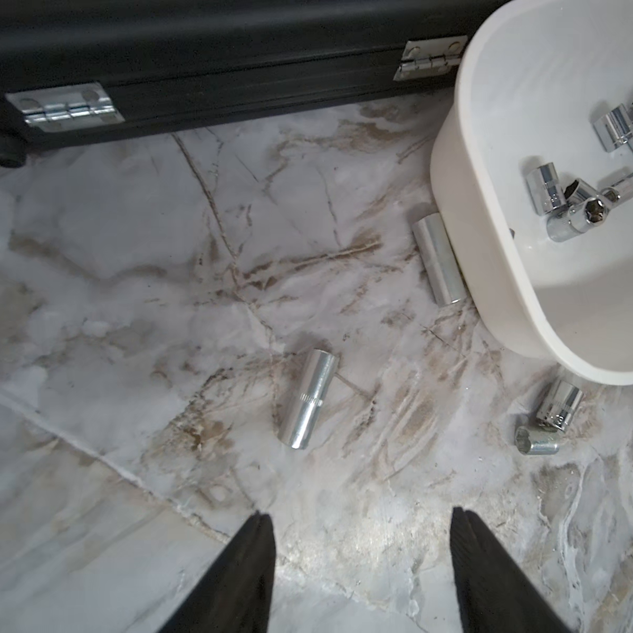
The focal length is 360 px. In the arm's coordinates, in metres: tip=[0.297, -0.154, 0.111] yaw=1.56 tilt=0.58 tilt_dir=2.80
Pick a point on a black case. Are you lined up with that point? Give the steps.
Black case: at (203, 62)
Where the gripper would land: (325, 442)
Gap right in the image ≈ -0.056 m
Gap up in the image ≈ 0.153 m
Image right, in the arm's axes = (cos(yaw), sin(yaw)) = (cos(1.56), sin(1.56)) = (0.011, 1.000)
Image up, in the arm's axes = (-sin(yaw), cos(yaw)) = (-1.000, 0.011)
Move = gap right × image right + gap up × image up = -0.056 × (0.011, 1.000) + 0.153 × (-1.000, 0.011) = (-0.154, -0.054) m
Target = tip + move = (0.297, -0.154) + (-0.154, -0.054) = (0.143, -0.208) m
Length of the move = √((-0.154)² + (-0.054)²) = 0.163 m
Lined up (within 0.02 m)? 0.163 ≥ 0.02, so no
